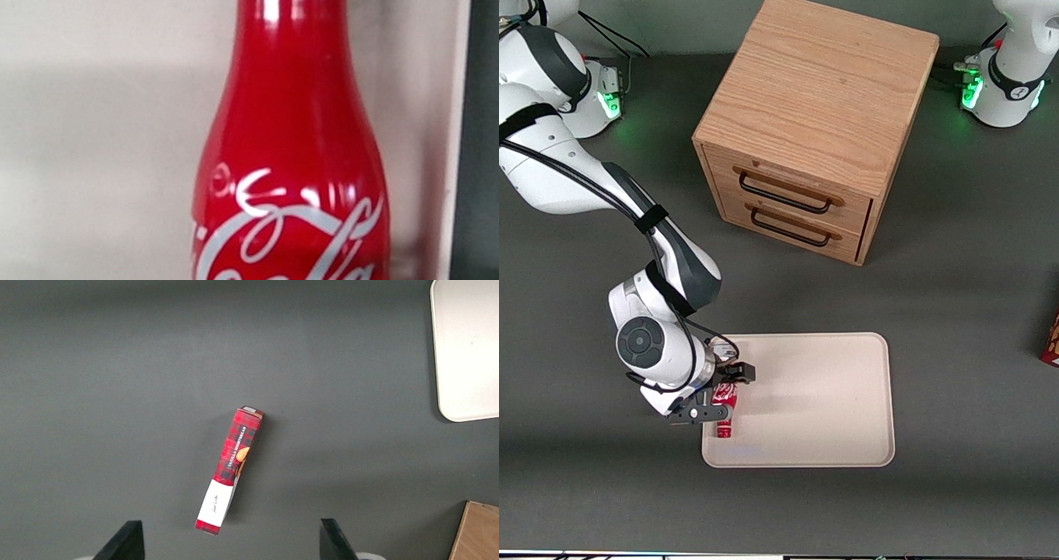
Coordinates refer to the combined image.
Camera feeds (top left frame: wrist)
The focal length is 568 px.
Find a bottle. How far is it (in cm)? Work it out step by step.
Position in the image: (294, 238)
Edge pixels: (198, 173), (383, 173)
Span in the image = 383 − 198 = 185 px
Physical span ≈ 4.7 cm
Depth = focal length × physical span / span in the image = 568 × 4.7 / 185 = 14.4 cm
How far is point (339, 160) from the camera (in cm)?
13.6
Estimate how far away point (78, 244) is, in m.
0.203
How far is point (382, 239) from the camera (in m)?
0.145
